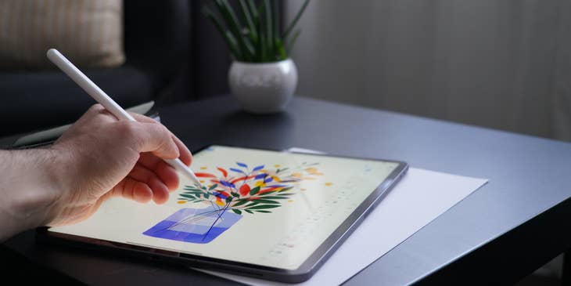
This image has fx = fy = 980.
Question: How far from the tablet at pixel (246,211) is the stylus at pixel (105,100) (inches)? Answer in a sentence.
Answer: The tablet at pixel (246,211) lies at a distance from the stylus at pixel (105,100) of about 6.0 inches.

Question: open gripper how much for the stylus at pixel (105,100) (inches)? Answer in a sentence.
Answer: The true width of the stylus at pixel (105,100) is 0.4 inches.

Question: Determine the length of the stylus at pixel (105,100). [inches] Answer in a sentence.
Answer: At its longest, the stylus at pixel (105,100) measures roughly 6.7 inches.

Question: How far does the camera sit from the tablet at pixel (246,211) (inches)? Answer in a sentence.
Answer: Looking through the camera, the tablet at pixel (246,211) is about 32.9 inches away.

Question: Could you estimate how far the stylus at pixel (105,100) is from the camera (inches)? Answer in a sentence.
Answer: The depth of the stylus at pixel (105,100) is 32.5 inches.

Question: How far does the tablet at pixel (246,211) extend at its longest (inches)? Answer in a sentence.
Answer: The estimated length of the tablet at pixel (246,211) is 12.2 inches.

